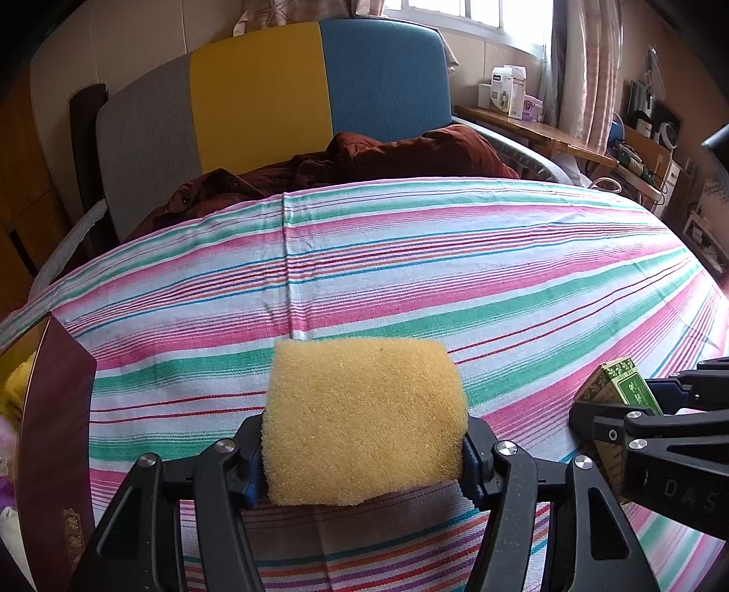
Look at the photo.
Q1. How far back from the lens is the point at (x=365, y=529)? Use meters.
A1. The depth is 0.085 m.

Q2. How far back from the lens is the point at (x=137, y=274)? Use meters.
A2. Close to 0.198 m.

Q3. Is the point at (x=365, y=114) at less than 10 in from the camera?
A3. no

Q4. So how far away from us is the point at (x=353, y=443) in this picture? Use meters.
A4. 0.079 m.

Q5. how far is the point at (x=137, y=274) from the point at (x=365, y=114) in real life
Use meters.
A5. 0.720 m

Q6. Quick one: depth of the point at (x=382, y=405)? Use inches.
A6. It's roughly 3.4 in from the lens.

